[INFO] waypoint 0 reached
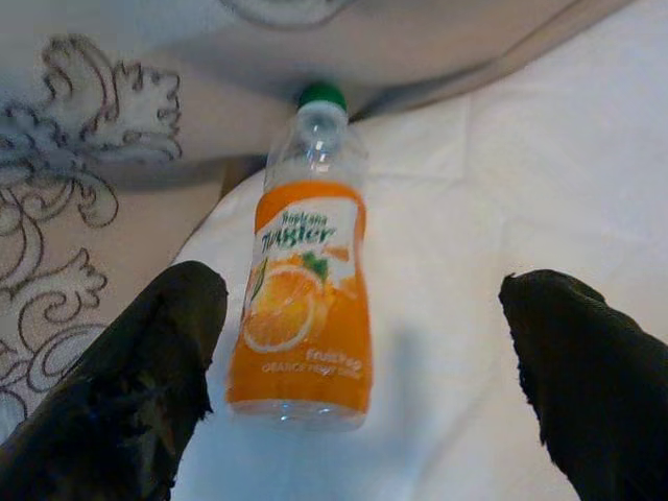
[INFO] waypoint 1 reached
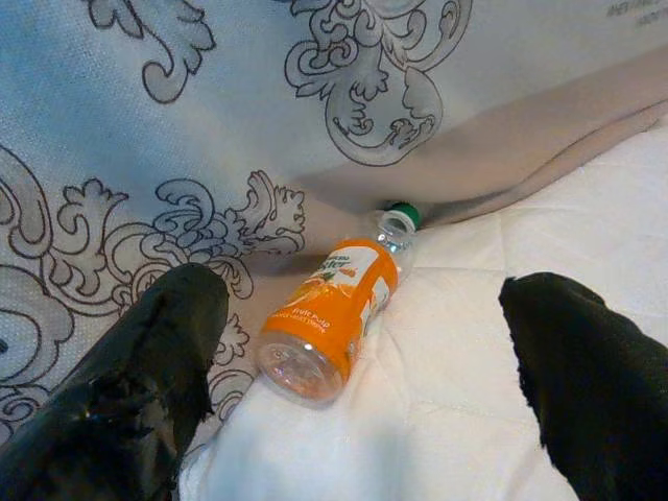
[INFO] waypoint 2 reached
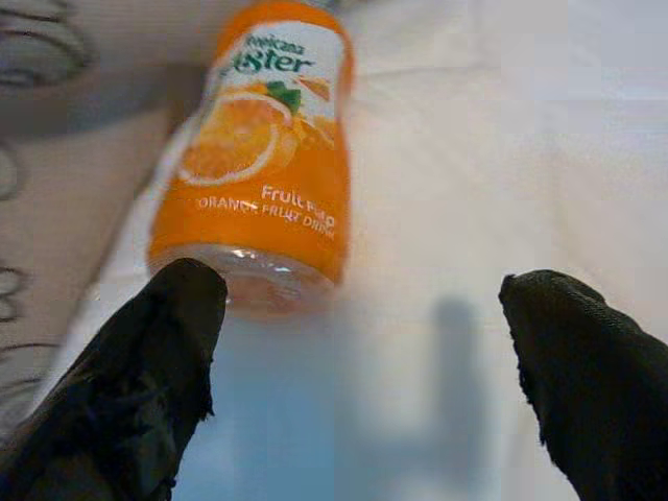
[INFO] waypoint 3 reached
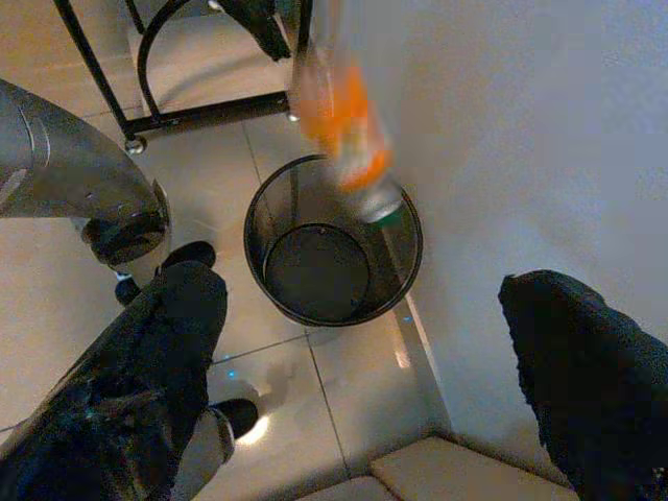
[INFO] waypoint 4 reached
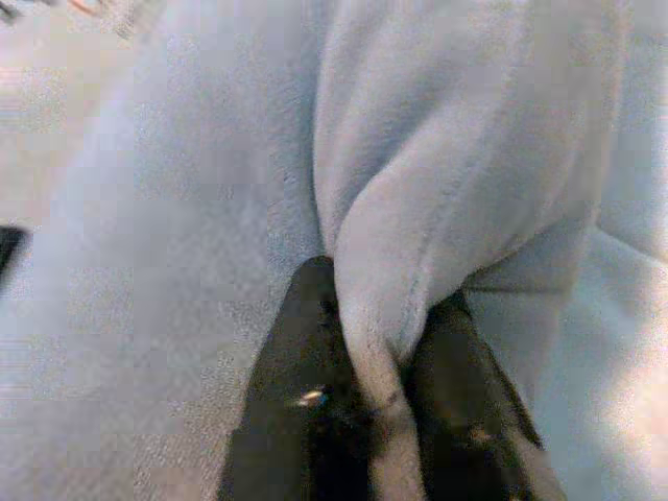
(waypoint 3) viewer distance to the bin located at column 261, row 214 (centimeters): 69.7
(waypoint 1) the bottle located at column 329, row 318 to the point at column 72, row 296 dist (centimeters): 12.5
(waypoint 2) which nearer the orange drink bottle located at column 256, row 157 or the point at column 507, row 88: orange drink bottle located at column 256, row 157
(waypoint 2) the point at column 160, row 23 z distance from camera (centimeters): 15.7
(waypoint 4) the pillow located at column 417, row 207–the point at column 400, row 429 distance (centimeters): 3.3
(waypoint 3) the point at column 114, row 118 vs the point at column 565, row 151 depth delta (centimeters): 47.8
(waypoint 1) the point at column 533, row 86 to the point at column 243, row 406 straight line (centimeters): 36.0
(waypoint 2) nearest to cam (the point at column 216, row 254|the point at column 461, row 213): point at column 216, row 254
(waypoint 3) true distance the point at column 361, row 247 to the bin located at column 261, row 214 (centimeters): 19.8
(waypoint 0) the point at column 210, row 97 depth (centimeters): 20.8
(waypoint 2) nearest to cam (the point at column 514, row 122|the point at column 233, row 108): point at column 233, row 108
